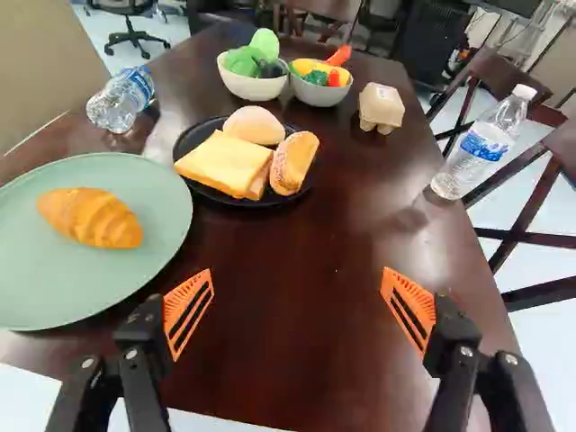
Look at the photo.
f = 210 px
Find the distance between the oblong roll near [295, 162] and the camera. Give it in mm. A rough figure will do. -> 325mm
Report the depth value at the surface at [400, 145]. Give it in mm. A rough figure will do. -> 510mm
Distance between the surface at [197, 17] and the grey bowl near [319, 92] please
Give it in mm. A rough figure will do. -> 2268mm
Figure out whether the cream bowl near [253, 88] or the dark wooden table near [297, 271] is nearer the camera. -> the dark wooden table
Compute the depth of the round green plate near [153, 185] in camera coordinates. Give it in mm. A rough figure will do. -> 316mm
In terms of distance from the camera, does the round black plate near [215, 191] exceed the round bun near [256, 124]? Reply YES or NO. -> NO
